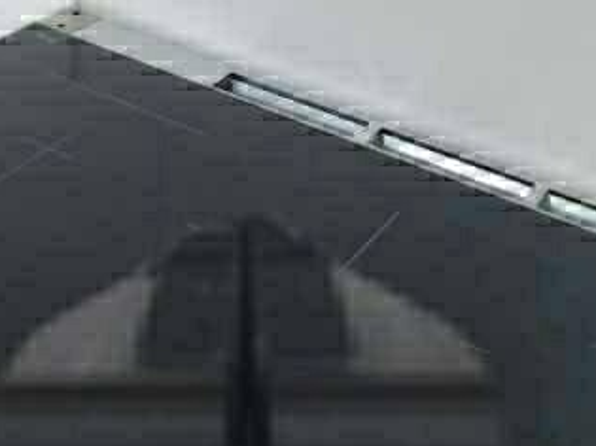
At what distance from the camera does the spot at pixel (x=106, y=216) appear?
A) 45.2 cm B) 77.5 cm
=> B) 77.5 cm
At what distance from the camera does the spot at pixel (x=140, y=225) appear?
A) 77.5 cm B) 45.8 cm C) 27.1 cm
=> A) 77.5 cm
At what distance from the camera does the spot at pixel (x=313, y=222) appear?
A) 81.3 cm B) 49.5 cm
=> A) 81.3 cm
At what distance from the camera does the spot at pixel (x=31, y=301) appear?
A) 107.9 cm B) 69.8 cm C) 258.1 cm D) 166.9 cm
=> B) 69.8 cm
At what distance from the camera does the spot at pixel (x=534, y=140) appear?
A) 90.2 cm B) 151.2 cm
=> A) 90.2 cm
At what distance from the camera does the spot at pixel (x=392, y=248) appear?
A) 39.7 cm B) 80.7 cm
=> B) 80.7 cm
